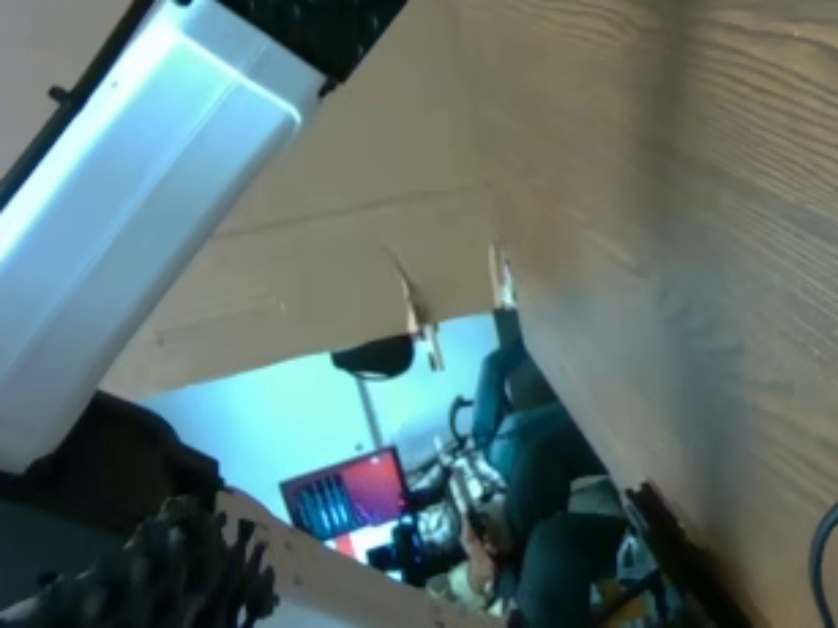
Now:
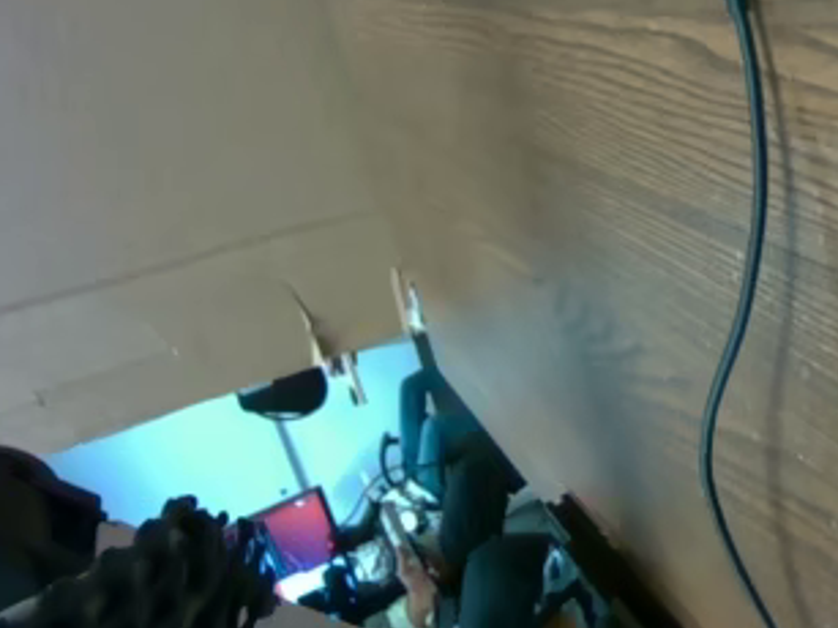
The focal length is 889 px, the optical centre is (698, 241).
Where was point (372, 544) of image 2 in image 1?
[439, 506]
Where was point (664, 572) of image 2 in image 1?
[742, 572]
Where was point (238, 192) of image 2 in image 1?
[353, 158]
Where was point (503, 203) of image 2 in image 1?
[613, 192]
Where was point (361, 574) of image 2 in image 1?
[426, 534]
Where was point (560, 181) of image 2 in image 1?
[677, 176]
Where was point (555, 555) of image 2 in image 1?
[630, 542]
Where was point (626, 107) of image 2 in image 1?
[756, 109]
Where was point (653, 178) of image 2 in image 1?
[777, 182]
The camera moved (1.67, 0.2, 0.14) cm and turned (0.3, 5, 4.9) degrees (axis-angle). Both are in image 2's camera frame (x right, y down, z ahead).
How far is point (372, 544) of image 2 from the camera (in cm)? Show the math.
Match in image 1: (439, 506)
Lens distortion: small
With the camera's turn undone = (439, 506) rotated by (-0.3, -5, -4.9) degrees = (377, 544)
Parallax in x = 377 − 372 = 5 px, too small to triangulate
Depth by eye ≈ 257.9 cm
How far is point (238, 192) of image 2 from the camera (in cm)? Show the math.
Match in image 1: (353, 158)
Lens distortion: small
With the camera's turn undone = (353, 158) rotated by (-0.3, -5, -4.9) degrees = (255, 194)
Parallax in x = 255 − 238 = 17 px
Pixels from centre = 255 − 698 = -443 px
Depth = (focal length × move right − pixels from centre × move ahead) / parallax = (889 × 1.67 − (-443) × 0.14) / 17 = (1484.63 − (-62.02)) / 17 = 1546.65 / 17 = 91.0 cm
